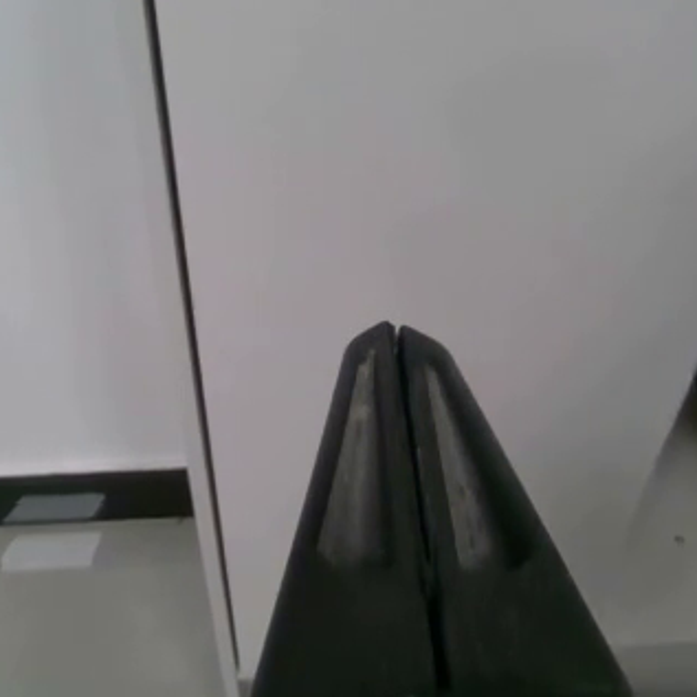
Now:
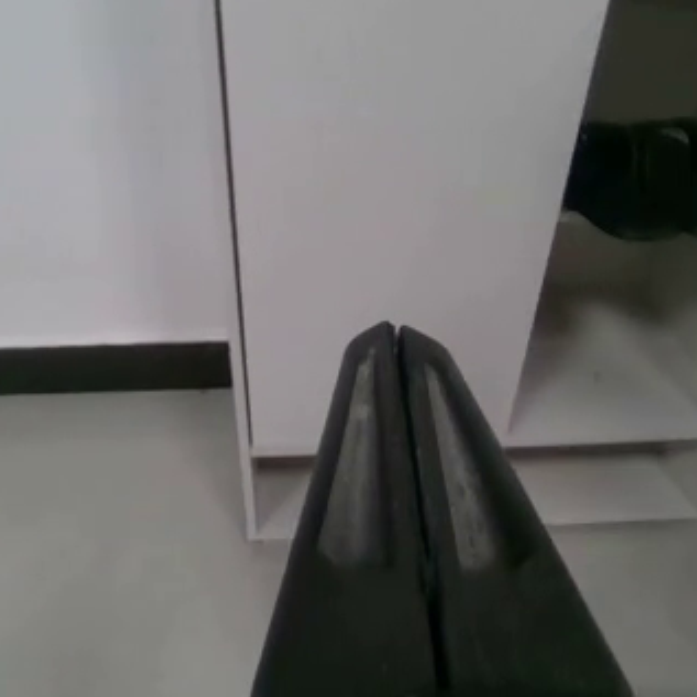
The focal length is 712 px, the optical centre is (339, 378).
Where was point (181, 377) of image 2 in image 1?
[134, 507]
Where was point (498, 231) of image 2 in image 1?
[582, 439]
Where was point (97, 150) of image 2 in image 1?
[14, 252]
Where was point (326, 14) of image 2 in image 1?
[314, 154]
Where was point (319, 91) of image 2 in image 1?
[304, 273]
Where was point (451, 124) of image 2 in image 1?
[525, 307]
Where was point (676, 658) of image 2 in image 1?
out of view
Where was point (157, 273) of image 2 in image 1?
[104, 393]
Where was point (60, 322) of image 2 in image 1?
out of view
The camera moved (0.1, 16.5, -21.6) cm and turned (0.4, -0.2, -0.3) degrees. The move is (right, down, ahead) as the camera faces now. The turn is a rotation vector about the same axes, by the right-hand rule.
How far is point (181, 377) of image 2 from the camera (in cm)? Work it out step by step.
In image 1: (134, 507)
Lens distortion: small
Without the rotation = (134, 507) rotated by (-0.4, 0.2, 0.3) degrees = (136, 511)
Shift in y = 511 − 377 = 134 px
Pixels from centre = 511 − 378 = 133 px
Depth = (focal length × move down − pixels from centre × move ahead) / shift = (712 × 16.5 − 133 × (-21.6)) / 134 = (11748 − (-2872.8)) / 134 = 14620.8 / 134 = 109.1 cm
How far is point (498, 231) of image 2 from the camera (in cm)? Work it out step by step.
In image 1: (582, 439)
Lens distortion: small
Without the rotation = (582, 439) rotated by (-0.4, 0.2, 0.3) degrees = (585, 445)
Shift in y = 445 − 231 = 214 px
Pixels from centre = 445 − 378 = 67 px
Depth = (focal length × move down − pixels from centre × move ahead) / shift = (712 × 16.5 − 67 × (-21.6)) / 214 = (11748 − (-1447.2)) / 214 = 13195.2 / 214 = 61.7 cm
